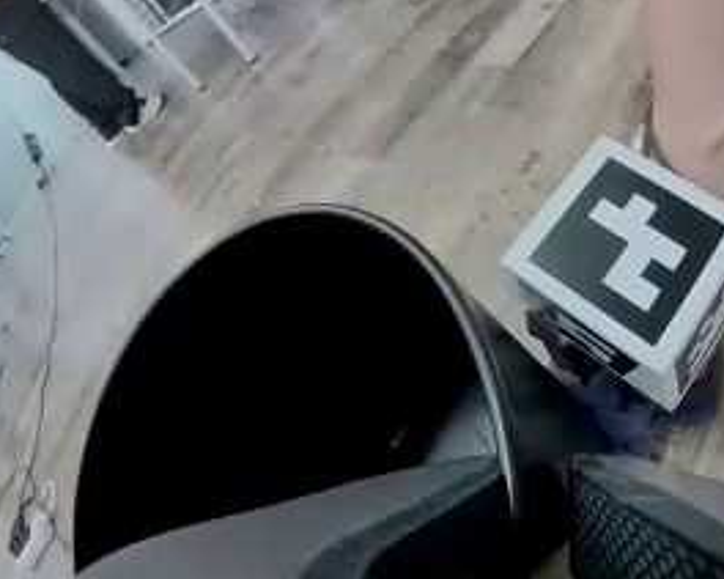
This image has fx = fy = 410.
Find which of the point at <569, 264> and the point at <198, 176> lies farther from the camera. point at <198, 176>
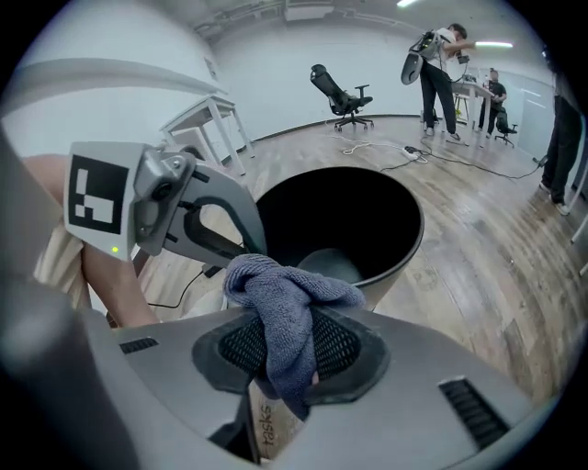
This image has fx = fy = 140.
Find which of the point at <180, 289> and the point at <329, 345> lies farther from the camera. point at <180, 289>
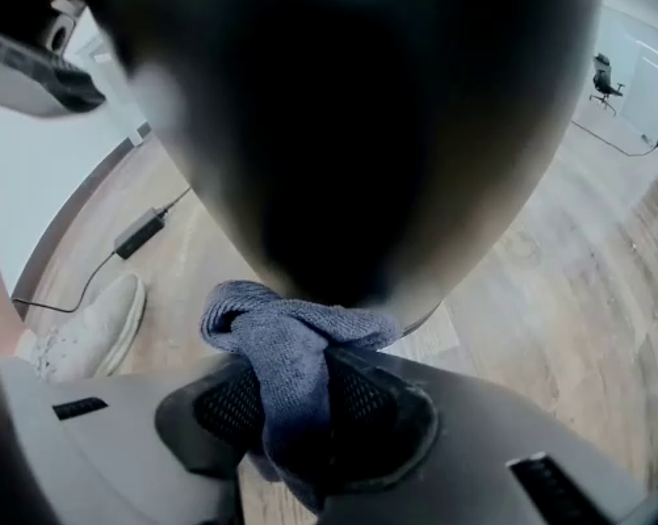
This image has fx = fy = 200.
Find which of the point at <272, 408> and the point at <131, 230> lies farther from the camera. point at <131, 230>
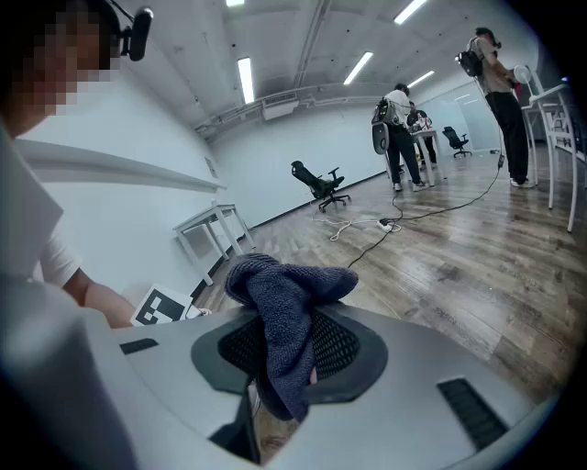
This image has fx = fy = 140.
Find which of the point at <356, 314> and the point at <342, 243> lies farther from the camera. point at <342, 243>
